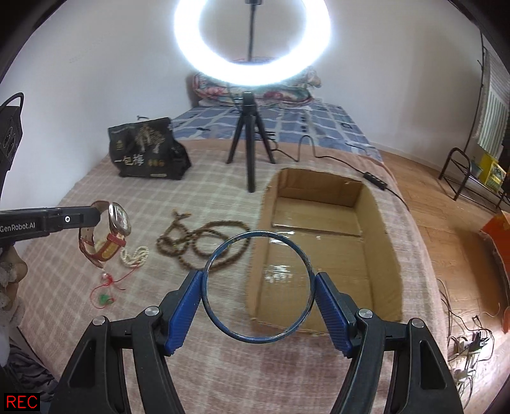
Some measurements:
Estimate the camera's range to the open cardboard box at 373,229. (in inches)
approx. 10.4in
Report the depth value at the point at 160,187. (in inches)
approx. 16.0in
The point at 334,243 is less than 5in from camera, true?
nope
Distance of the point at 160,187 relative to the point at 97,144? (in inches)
approx. 16.9in
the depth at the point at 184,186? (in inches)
approx. 16.0in
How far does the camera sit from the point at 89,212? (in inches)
approx. 5.2in
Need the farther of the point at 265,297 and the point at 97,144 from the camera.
the point at 97,144
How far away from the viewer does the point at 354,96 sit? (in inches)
approx. 47.4in
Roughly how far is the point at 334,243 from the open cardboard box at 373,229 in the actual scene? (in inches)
approx. 2.6in
